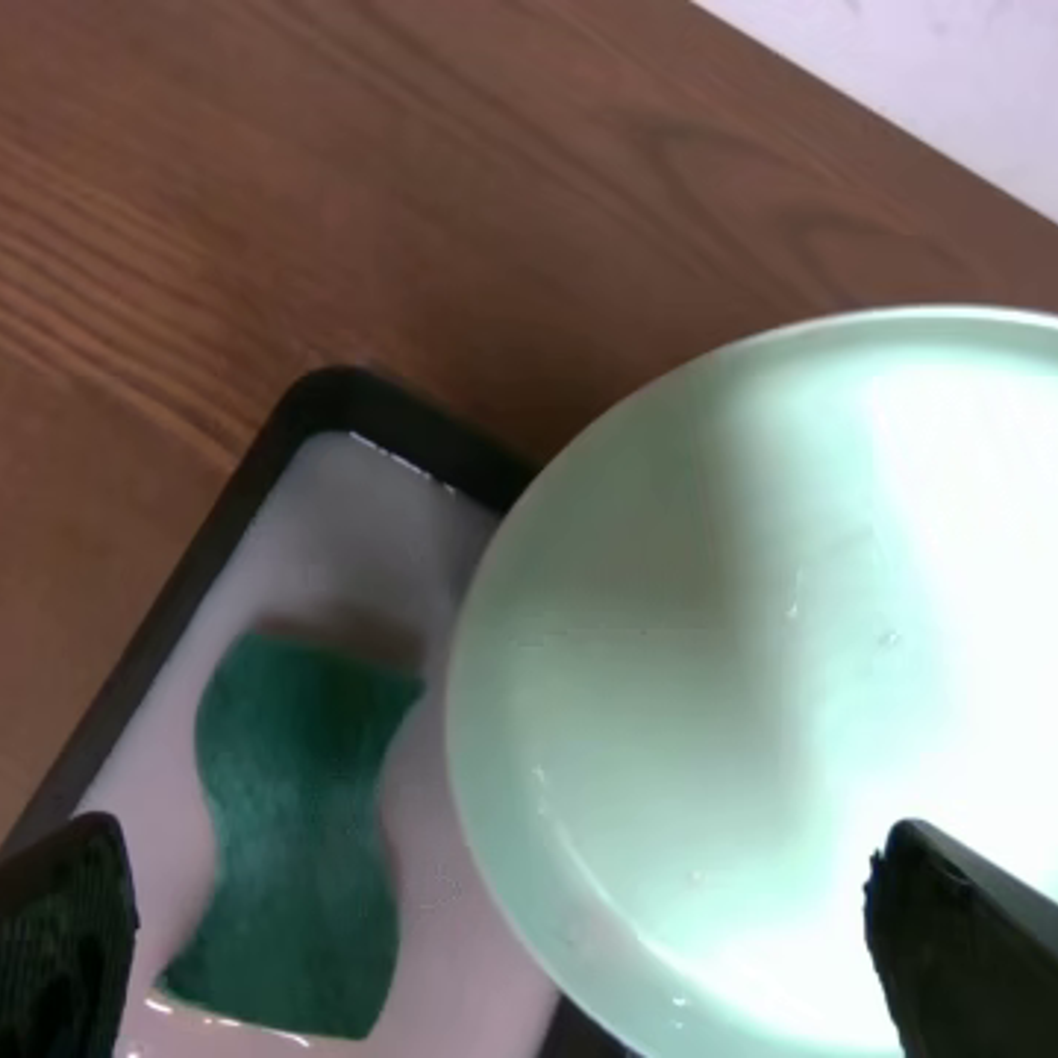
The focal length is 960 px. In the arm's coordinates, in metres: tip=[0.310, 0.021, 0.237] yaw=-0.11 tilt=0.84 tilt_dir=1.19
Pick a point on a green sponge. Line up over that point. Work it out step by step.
Green sponge: pixel (292, 953)
Where the gripper would land: (294, 871)
Gap right in the image ≈ 0.002 m
Gap up in the image ≈ -0.023 m
Image right, in the arm's axes = (cos(yaw), sin(yaw)) = (cos(-0.11), sin(-0.11)) = (0.994, -0.110)
Image up, in the arm's axes = (-sin(yaw), cos(yaw)) = (0.110, 0.994)
Move = gap right · image right + gap up · image up = 0.002 · (0.994, -0.110) + (-0.023) · (0.110, 0.994) = (-0.001, -0.023) m
New position = tip + move = (0.310, 0.021) + (-0.001, -0.023) = (0.309, -0.002) m
Length of the move = √((-0.001)² + (-0.023)²) = 0.023 m
Lined up before the move (within 0.02 m)? 0.023 ≥ 0.02, so no
